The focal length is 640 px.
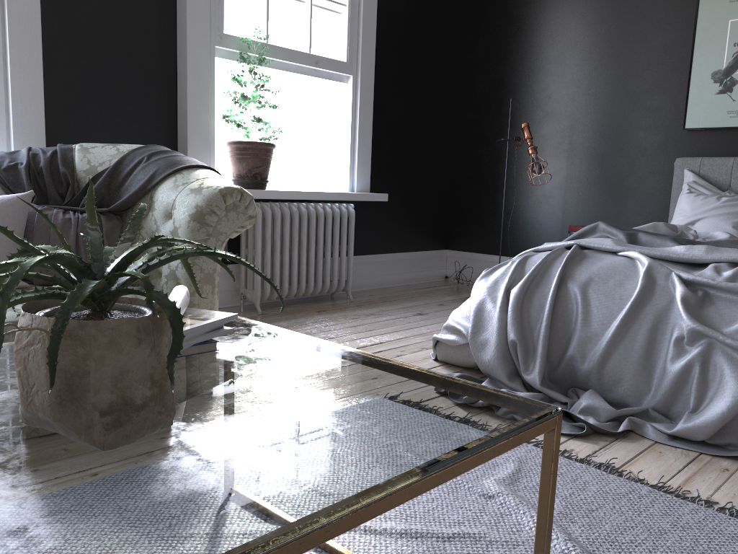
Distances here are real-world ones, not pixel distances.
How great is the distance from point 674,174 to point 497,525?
13.9 feet

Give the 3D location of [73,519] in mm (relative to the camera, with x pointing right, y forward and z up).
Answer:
(-340, 734, -264)

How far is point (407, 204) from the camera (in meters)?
6.40

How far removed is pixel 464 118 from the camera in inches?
262

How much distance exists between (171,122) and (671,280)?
336cm

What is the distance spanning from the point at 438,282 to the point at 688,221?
274 centimetres

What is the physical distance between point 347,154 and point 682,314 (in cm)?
355

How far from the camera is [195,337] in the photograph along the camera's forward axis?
1.42 metres

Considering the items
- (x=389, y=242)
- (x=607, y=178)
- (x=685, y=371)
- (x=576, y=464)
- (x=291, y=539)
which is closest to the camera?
(x=291, y=539)

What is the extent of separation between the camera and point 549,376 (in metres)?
3.00

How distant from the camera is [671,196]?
519 cm

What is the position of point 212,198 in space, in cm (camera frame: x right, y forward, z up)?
(-71, 288, 41)

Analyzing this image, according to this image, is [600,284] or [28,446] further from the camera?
[600,284]

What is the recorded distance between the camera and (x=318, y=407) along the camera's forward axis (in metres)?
1.14

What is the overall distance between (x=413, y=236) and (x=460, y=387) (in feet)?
17.4

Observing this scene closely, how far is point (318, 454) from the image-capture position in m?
0.94

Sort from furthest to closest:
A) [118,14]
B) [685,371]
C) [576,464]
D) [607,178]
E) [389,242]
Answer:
[389,242] > [607,178] > [118,14] > [685,371] > [576,464]

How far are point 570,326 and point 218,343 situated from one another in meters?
1.96

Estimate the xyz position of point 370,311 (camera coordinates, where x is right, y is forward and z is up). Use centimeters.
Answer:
(1, 502, -17)

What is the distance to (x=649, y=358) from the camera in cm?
275

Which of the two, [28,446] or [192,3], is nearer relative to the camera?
[28,446]

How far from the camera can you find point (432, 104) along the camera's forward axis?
6.46 meters

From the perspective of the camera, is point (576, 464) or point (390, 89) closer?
point (576, 464)
